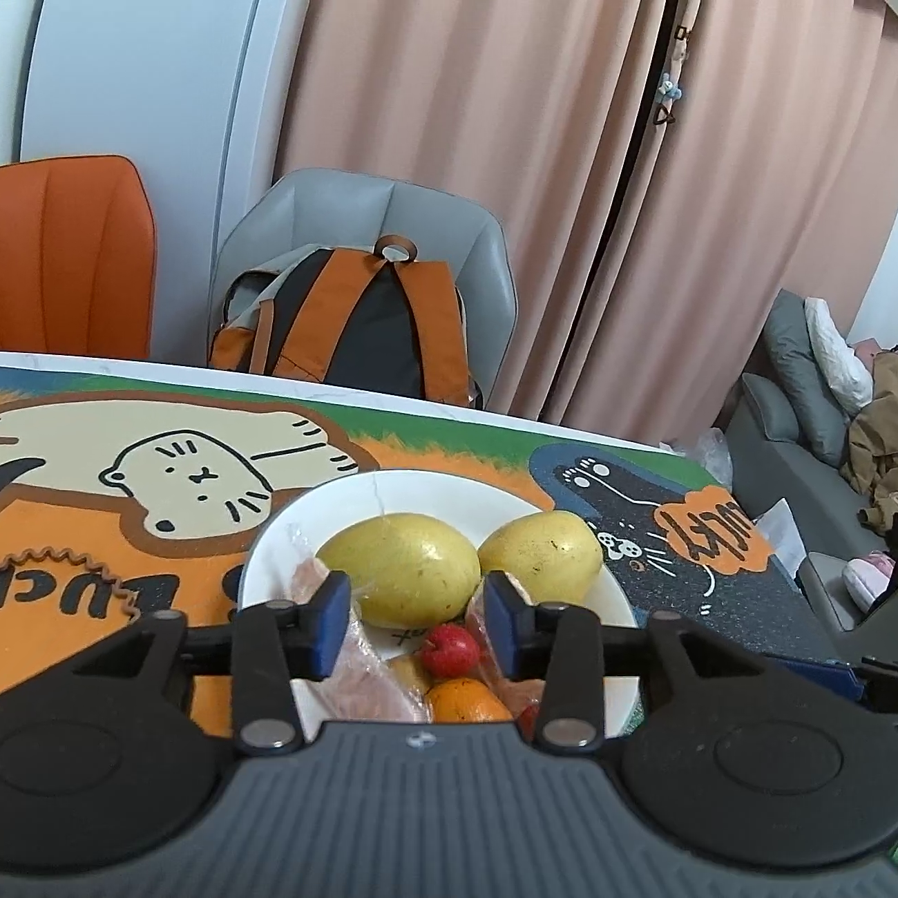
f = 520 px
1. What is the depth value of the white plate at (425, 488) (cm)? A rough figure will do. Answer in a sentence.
The z-distance from the camera to the white plate at (425, 488) is 32 cm.
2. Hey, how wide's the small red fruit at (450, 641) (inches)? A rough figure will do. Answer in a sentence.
Side to side, the width of the small red fruit at (450, 641) is about 1 in.
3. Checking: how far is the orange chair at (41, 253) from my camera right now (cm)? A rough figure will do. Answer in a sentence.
Seen from the camera, the orange chair at (41, 253) lies at a depth of 71 cm.
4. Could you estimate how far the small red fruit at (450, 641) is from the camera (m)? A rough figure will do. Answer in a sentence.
Looking through the camera, the small red fruit at (450, 641) is about 0.22 m away.
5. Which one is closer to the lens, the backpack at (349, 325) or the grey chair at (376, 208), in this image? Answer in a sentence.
Between the backpack at (349, 325) and the grey chair at (376, 208), the one that comes first in depth is the backpack.
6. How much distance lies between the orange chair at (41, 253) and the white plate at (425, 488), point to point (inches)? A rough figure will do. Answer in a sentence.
From the orange chair at (41, 253) to the white plate at (425, 488) it is 35 in.
